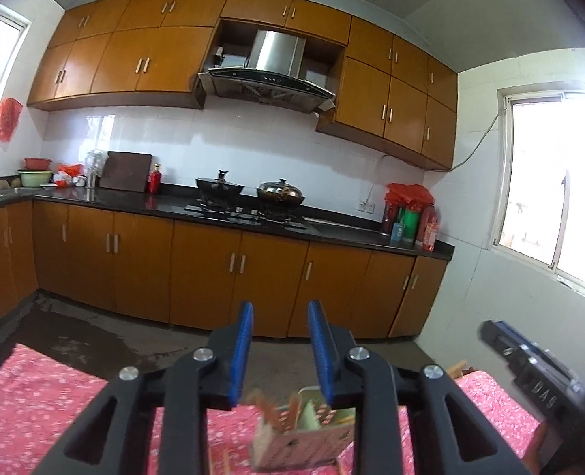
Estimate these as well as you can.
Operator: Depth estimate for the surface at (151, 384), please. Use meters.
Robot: 0.07
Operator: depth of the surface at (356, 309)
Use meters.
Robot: 1.49
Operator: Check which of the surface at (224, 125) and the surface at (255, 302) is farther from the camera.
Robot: surface at (224, 125)
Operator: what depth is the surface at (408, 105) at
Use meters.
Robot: 1.45
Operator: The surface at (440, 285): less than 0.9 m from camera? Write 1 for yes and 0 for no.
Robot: 0
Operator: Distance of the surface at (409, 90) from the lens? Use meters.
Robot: 1.42
